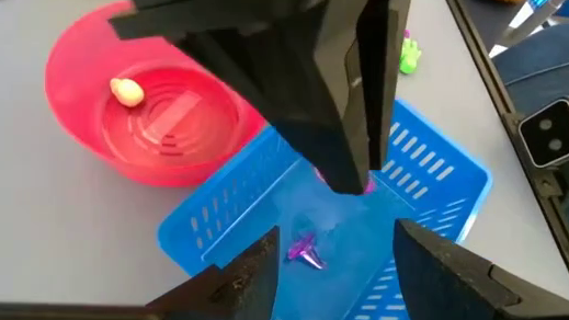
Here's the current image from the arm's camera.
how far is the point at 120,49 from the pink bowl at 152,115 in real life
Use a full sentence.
Between the pink bowl at 152,115 and the point at 120,49, the distance is 4.5 centimetres.
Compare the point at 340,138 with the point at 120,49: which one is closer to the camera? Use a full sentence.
Checking the point at 340,138 against the point at 120,49, the one with less depth is the point at 340,138.
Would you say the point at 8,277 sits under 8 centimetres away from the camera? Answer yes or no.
No
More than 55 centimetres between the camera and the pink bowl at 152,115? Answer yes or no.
No
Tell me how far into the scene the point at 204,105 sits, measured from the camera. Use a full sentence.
By my estimate, the point at 204,105 is 24.7 centimetres from the camera.
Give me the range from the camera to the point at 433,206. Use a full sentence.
The point at 433,206 has a depth from the camera of 23.0 centimetres.
